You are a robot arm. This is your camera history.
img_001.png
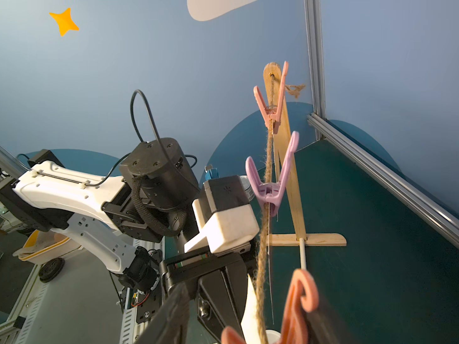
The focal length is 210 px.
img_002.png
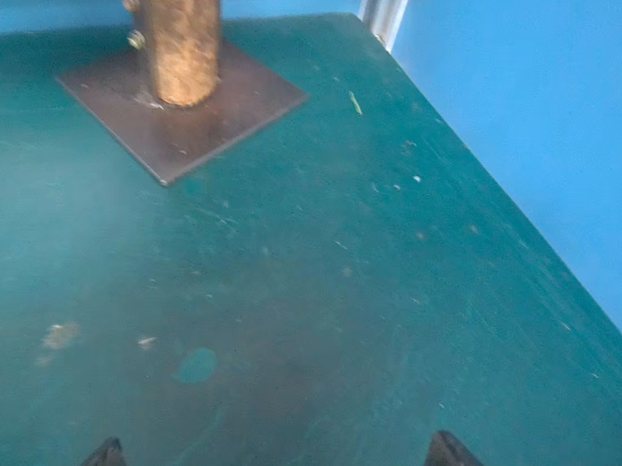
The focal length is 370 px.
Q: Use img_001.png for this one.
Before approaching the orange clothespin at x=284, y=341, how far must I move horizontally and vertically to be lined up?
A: 18 mm right, 9 mm down.
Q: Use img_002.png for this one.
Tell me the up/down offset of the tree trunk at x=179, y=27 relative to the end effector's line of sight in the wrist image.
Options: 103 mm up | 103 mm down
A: 103 mm up
